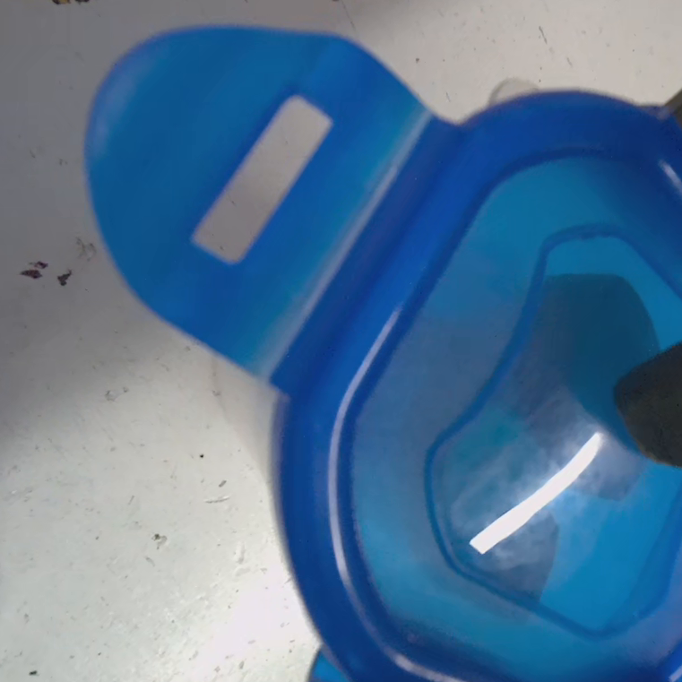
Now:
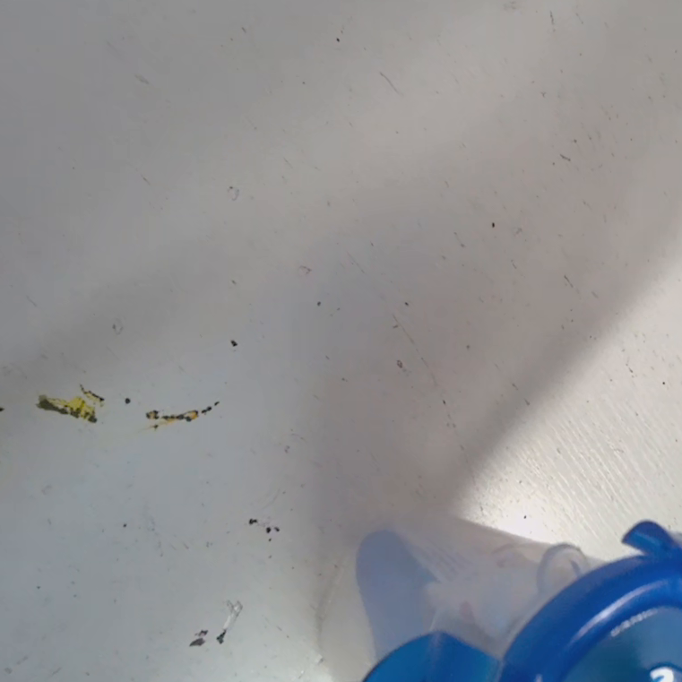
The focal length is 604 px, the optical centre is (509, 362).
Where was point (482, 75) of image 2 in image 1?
out of view
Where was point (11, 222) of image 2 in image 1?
out of view
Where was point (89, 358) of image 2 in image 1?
out of view
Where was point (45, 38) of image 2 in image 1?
out of view
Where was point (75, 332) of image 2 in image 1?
out of view
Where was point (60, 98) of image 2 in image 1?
out of view
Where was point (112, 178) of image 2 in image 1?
out of view
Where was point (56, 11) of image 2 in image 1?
out of view
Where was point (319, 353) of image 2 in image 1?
out of view
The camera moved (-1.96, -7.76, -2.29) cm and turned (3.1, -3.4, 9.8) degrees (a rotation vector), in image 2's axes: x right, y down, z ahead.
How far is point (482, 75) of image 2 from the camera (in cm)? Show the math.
In image 1: out of view, so can't triangulate
Depth by eye ≈ 25.3 cm
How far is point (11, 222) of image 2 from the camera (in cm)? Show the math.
In image 1: out of view, so can't triangulate
Depth by eye ≈ 17.5 cm
